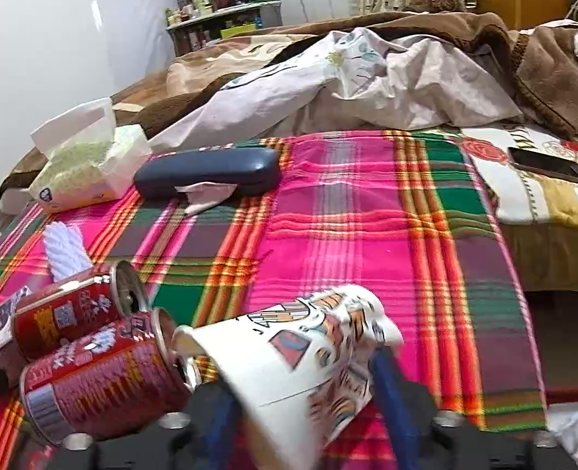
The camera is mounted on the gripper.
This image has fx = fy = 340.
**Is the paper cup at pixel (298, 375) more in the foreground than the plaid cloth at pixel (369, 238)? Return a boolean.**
True

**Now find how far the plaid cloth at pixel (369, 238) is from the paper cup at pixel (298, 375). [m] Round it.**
0.14 metres.

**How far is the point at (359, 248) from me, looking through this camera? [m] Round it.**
0.21 metres.

